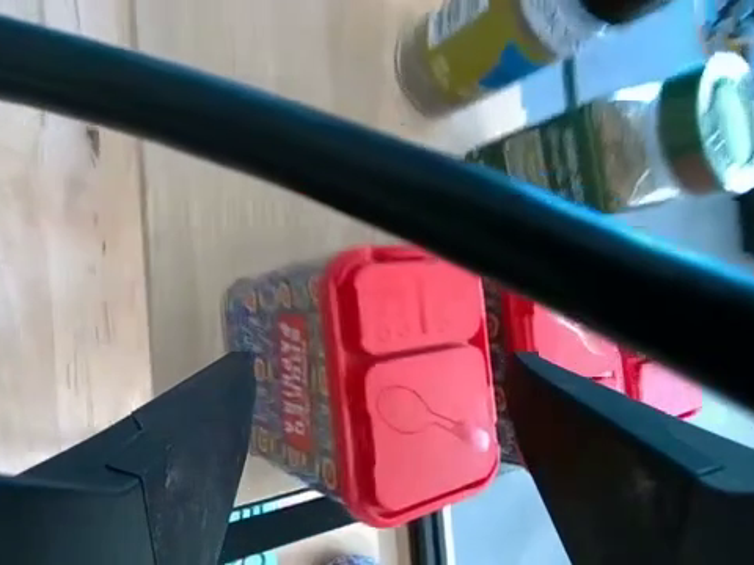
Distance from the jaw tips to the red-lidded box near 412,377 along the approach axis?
0.008 metres.
